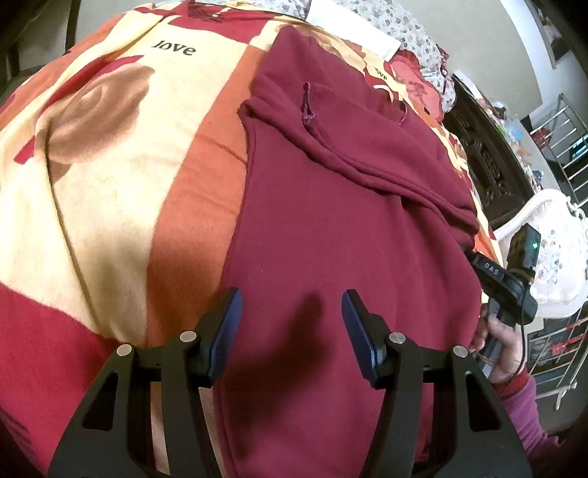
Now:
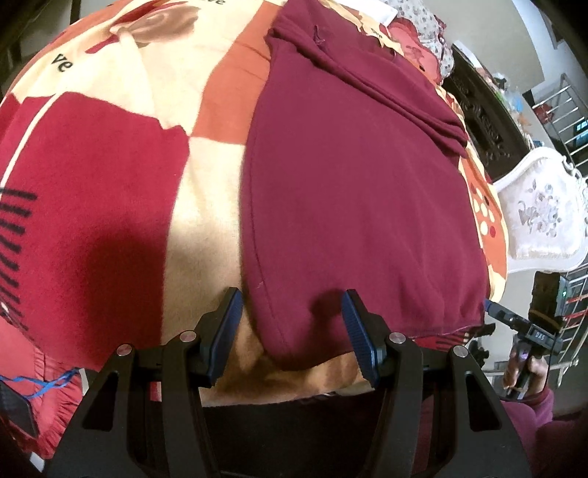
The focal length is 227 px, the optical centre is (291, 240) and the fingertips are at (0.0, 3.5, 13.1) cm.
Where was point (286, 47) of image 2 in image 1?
[268, 133]
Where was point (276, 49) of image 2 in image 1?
[253, 142]
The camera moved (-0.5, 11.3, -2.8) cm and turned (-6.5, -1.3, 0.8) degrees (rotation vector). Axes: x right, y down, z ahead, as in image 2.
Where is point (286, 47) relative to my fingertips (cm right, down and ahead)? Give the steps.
Match in image 1: (268, 133)
Lens distortion: too large to triangulate
Depth by eye ≈ 18.9 cm
Right of the camera ≈ -0.5 cm
Down from the camera ≈ -21.9 cm
Offset = (right, down, depth) - fingertips = (-0.5, -21.9, 18.9) - (0.0, 3.5, 13.1) = (-0.5, -25.4, 5.8) cm
Between the fingers? no
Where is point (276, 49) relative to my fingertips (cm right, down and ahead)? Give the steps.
Match in image 1: (253, 142)
Lens distortion: too large to triangulate
Depth by eye ≈ 18.3 cm
Right of the camera ≈ -1.6 cm
Down from the camera ≈ -20.9 cm
Offset = (right, down, depth) - fingertips = (-1.6, -20.9, 18.3) - (0.0, 3.5, 13.1) = (-1.6, -24.4, 5.2) cm
Between the fingers? no
